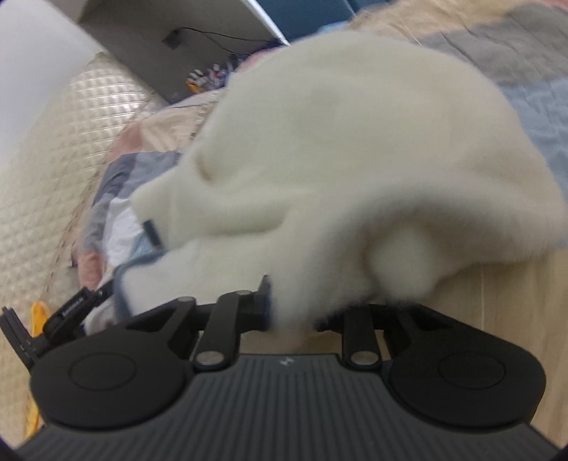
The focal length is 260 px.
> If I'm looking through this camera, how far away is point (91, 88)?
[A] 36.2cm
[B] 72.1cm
[B]
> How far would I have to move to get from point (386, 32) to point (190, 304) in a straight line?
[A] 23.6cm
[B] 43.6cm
[B]
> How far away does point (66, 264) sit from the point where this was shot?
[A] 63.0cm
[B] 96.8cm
[A]
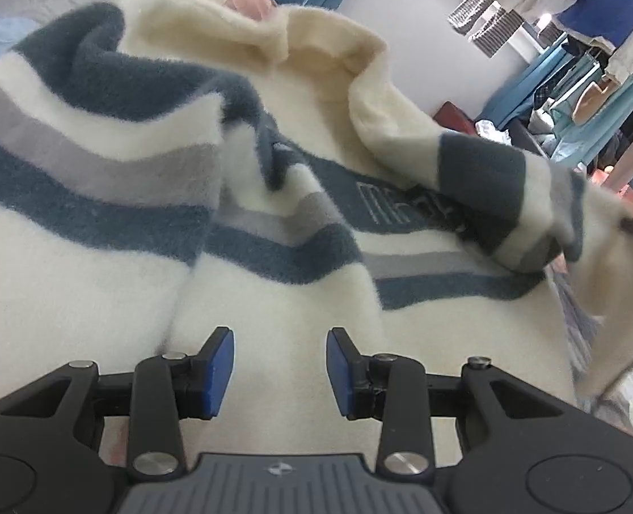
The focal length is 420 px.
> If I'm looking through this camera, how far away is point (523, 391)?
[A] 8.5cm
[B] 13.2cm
[A]
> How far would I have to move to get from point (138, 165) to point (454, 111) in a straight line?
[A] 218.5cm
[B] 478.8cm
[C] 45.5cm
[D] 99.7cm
[A]
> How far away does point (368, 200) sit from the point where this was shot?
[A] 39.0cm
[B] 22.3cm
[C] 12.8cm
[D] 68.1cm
[A]
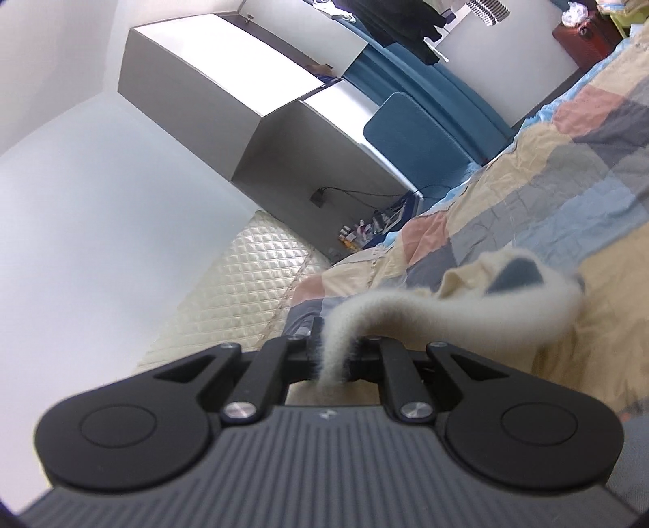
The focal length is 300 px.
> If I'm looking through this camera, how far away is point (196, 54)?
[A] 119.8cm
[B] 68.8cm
[A]
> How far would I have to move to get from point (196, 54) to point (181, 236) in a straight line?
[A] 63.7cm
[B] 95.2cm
[B]
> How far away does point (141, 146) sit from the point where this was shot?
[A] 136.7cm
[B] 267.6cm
[A]
